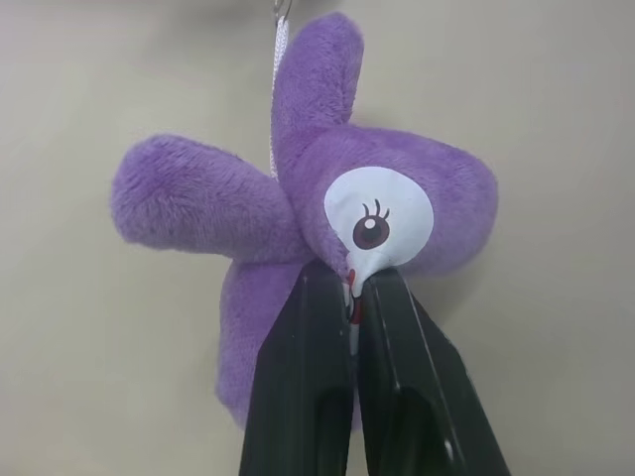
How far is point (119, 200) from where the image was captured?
0.075 metres

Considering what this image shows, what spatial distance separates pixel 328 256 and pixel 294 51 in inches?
2.93

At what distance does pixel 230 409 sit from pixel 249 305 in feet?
0.107

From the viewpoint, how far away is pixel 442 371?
0.062 meters

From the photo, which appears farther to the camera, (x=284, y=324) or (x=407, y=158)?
(x=407, y=158)

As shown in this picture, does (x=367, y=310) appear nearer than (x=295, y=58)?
Yes

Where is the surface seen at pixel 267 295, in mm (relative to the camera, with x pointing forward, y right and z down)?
(103, -13, 15)

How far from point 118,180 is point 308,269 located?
42 millimetres

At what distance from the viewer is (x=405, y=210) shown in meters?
0.091

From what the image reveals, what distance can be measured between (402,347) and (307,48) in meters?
0.099

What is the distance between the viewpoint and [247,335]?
105 mm

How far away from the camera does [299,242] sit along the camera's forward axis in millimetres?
100

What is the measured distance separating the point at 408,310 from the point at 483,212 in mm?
45

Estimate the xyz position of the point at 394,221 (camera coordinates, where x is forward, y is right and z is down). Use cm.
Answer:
(8.9, 1.8, -0.4)

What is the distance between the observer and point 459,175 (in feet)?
0.330

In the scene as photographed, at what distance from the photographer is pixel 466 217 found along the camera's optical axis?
0.323ft

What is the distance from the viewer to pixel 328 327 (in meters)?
0.067

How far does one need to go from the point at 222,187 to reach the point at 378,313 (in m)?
0.043

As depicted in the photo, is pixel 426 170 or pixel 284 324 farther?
pixel 426 170

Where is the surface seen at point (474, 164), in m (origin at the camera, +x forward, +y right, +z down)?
(0.105, 0.042, -0.020)

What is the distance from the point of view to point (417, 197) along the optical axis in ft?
0.302
